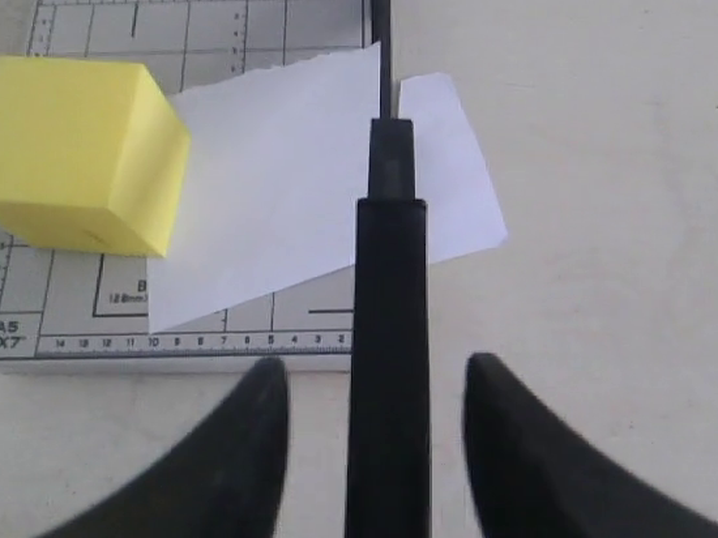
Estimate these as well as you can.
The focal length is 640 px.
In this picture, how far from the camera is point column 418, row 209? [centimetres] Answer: Estimated at 17.6 centimetres.
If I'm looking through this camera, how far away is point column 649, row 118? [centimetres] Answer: Looks like 33.3 centimetres.
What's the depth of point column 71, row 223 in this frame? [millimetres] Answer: Roughly 256 millimetres from the viewpoint.
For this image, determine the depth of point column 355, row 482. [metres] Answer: It's about 0.142 metres away.
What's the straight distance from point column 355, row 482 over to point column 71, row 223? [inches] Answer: I'd say 6.7 inches.
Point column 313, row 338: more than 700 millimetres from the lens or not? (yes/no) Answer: no
